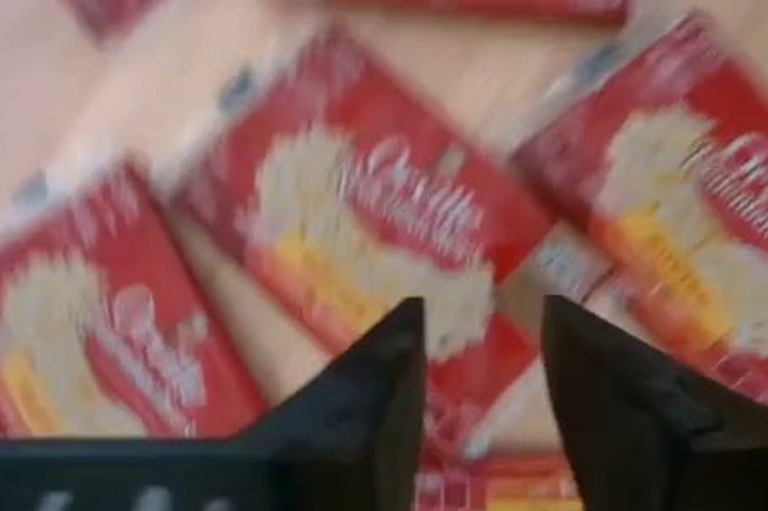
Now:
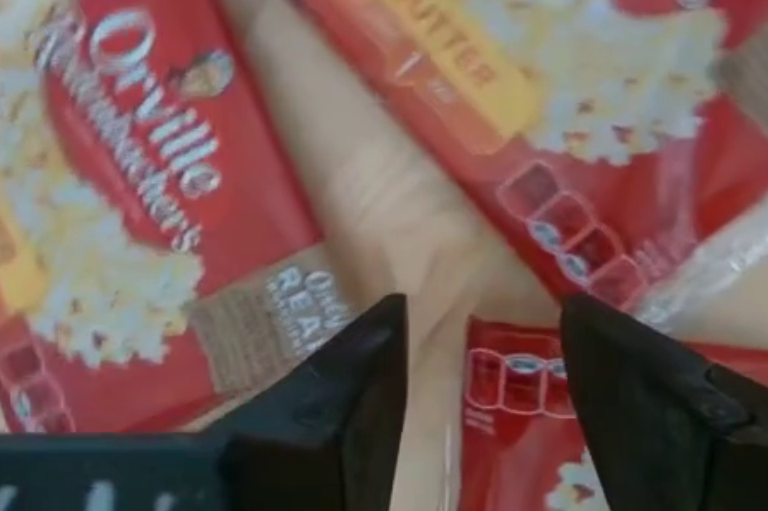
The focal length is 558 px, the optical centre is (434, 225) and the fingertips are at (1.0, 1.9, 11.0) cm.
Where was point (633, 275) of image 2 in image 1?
[459, 423]
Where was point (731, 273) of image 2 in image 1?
[510, 414]
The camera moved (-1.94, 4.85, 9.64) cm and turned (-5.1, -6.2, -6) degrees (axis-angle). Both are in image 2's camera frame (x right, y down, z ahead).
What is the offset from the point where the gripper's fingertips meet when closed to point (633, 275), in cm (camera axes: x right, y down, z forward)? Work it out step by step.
Same point in image 1: (459, 423)
Lens distortion: small
With the camera's turn undone = (459, 423) rotated by (5.1, 6.2, 6) degrees = (500, 375)
Parallax in x = 500 - 633 = -133 px
Pixels from centre = 500 - 434 = 66 px
Depth = (focal length * move right - pixels from centre * move ahead) / parallax = (558 * (-1.94) - 66 * 9.64) / (-133) = (-1082.52 - 636.24) / (-133) = -1718.76 / (-133) = 12.9 cm
Right of the camera = (x - centre x) * depth / focal length = (633 - 434) * 12.9 / 558 = 4.6 cm
Down from the camera = (y - centre y) * depth / focal length = (275 - 225) * 12.9 / 558 = 1.2 cm
Offset = (right, down, depth) - fingertips = (4.6, 1.2, 12.9) - (1.0, 1.9, 11.0) = (3.6, -0.7, 1.9) cm
Between the fingers? no
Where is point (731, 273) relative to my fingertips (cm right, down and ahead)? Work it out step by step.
Same point in image 1: (510, 414)
Lens distortion: small
With the camera's turn undone = (510, 414) rotated by (5.1, 6.2, 6) degrees = (552, 373)
Parallax in x = 552 - 731 = -179 px
Pixels from centre = 552 - 434 = 118 px
Depth = (focal length * move right - pixels from centre * move ahead) / parallax = (558 * (-1.94) - 118 * 9.64) / (-179) = (-1082.52 - 1137.52) / (-179) = -2220.04 / (-179) = 12.4 cm
Right of the camera = (x - centre x) * depth / focal length = (731 - 434) * 12.4 / 558 = 6.6 cm
Down from the camera = (y - centre y) * depth / focal length = (273 - 225) * 12.4 / 558 = 1.1 cm
Offset = (right, down, depth) - fingertips = (6.6, 1.1, 12.4) - (1.0, 1.9, 11.0) = (5.6, -0.8, 1.4) cm
Between the fingers? no
